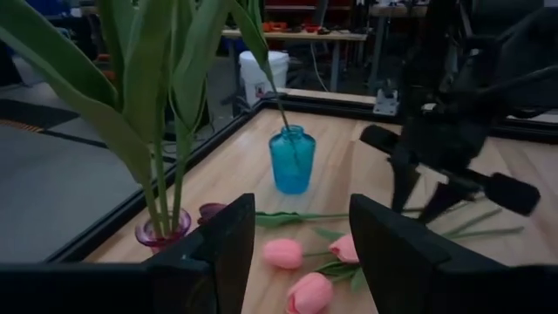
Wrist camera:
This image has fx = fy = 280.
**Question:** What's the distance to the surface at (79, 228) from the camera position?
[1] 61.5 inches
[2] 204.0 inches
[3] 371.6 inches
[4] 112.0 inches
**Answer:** 1

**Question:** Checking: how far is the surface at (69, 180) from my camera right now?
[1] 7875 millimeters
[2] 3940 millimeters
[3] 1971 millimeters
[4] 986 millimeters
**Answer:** 3

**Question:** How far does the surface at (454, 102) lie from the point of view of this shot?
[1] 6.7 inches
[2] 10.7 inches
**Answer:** 2

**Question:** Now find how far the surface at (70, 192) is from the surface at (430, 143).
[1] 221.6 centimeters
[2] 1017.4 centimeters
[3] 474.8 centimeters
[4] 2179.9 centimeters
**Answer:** 1

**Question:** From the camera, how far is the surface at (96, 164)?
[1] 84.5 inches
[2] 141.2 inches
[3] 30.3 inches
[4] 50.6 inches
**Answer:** 1

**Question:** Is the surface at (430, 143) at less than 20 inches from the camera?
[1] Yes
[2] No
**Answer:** 1

